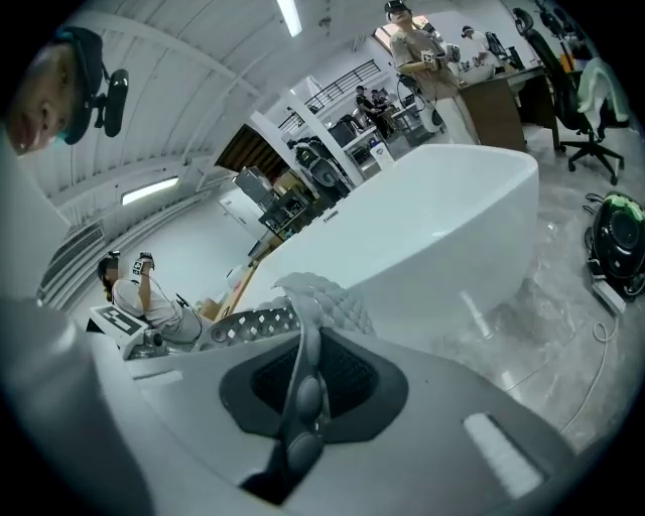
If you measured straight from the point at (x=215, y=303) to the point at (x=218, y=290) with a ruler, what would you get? Approximately 1.08 m
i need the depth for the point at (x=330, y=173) Approximately 2.11 m
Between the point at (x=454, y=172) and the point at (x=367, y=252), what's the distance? Approximately 0.62 m
